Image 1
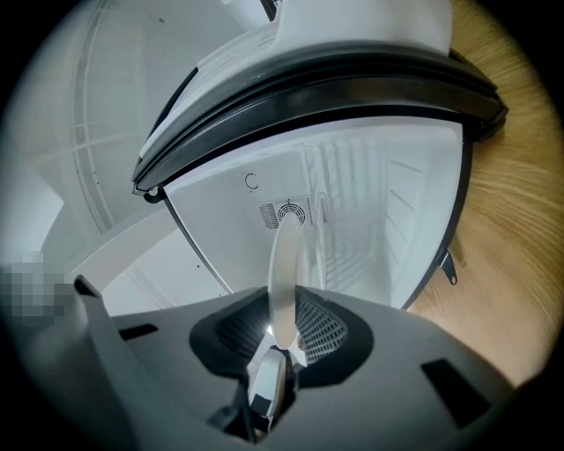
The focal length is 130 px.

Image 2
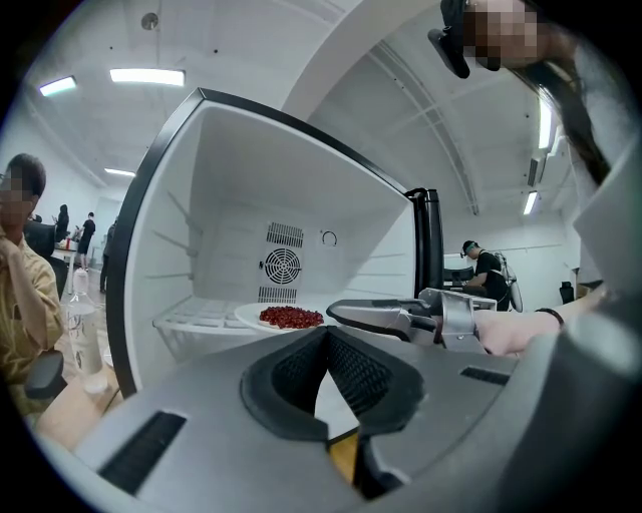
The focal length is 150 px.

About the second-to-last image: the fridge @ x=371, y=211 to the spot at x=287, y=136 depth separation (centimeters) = 20.8
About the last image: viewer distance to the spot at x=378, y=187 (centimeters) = 24.4
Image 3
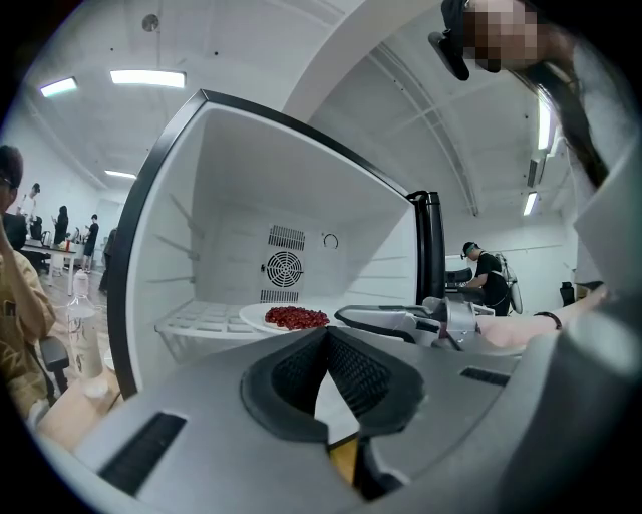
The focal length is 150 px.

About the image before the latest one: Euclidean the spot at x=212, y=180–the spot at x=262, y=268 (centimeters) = 19.6
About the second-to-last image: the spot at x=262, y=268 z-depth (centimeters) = 31.7
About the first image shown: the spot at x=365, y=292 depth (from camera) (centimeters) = 29.3
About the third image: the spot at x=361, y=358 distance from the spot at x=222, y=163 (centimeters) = 26.8
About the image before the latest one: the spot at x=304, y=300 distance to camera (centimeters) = 36.4
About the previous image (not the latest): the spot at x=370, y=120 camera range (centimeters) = 164.4
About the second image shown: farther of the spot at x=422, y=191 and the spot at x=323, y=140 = spot at x=422, y=191
